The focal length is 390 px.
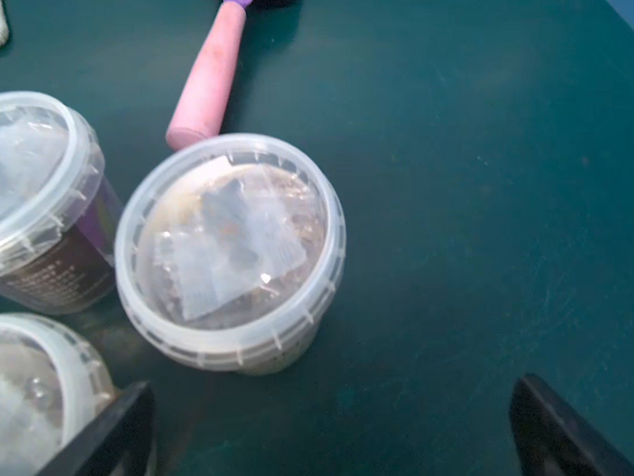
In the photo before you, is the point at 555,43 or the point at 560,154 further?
the point at 555,43

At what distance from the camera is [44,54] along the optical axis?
0.26 meters

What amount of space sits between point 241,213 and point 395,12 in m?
0.23

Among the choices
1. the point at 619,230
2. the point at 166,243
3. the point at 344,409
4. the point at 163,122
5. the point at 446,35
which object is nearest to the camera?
the point at 166,243

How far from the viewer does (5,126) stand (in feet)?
0.50

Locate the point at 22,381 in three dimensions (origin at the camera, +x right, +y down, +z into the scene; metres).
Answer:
(-0.078, 0.035, 0.108)

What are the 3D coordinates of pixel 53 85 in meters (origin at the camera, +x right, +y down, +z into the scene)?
(-0.173, -0.094, 0.245)

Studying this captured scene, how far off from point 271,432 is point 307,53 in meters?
0.21

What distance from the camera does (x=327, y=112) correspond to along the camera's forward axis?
0.744 feet

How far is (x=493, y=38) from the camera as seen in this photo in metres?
0.26

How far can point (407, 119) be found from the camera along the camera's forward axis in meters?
0.22

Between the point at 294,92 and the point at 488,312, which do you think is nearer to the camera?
the point at 488,312

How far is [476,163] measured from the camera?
0.21 meters

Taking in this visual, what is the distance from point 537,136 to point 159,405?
225 millimetres

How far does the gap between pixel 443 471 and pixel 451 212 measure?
0.334 ft

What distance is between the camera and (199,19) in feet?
0.90

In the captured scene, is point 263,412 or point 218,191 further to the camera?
point 263,412

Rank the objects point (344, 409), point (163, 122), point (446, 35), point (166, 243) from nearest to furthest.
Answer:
point (166, 243) < point (344, 409) < point (163, 122) < point (446, 35)

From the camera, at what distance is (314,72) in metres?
0.24

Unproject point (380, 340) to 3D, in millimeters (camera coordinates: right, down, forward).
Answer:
(26, 37, 164)

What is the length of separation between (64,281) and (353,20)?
0.24m

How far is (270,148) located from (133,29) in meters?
0.21

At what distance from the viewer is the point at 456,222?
0.19 metres
